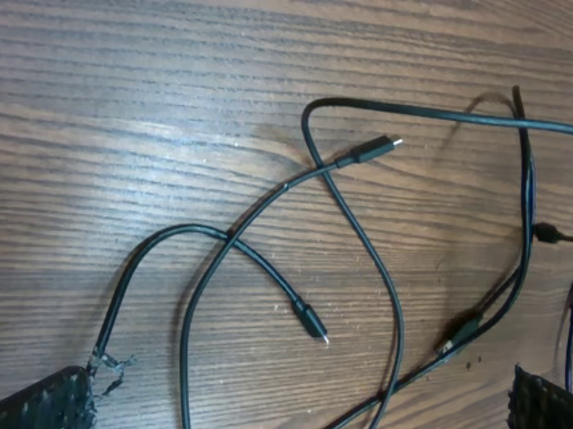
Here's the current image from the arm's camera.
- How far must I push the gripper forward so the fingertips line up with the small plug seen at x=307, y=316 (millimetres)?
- The small plug seen at x=307, y=316 is 140 mm ahead.
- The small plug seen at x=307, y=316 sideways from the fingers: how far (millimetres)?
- Best guess: 1 mm to the right.
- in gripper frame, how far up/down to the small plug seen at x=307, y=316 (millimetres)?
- Move 82 mm down.
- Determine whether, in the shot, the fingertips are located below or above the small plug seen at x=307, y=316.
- The fingertips appear below the small plug seen at x=307, y=316 in the shot.
